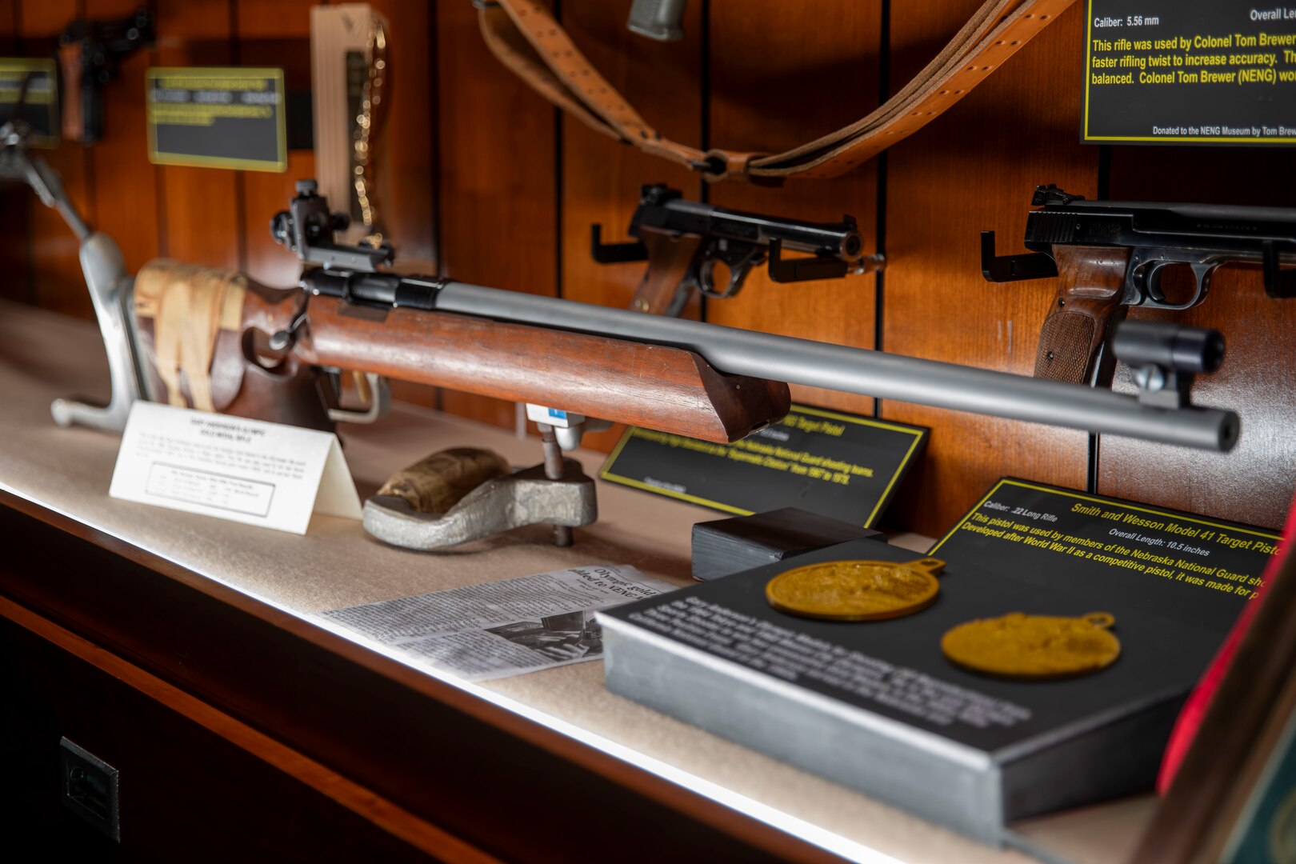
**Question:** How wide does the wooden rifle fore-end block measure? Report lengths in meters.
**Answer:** 0.05

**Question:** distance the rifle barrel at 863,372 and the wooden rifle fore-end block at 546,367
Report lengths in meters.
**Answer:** 0.27

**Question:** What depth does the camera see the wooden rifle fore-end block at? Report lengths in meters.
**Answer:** 1.39

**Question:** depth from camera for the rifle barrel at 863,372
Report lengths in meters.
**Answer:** 1.21

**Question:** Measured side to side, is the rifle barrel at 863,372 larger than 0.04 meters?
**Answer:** no

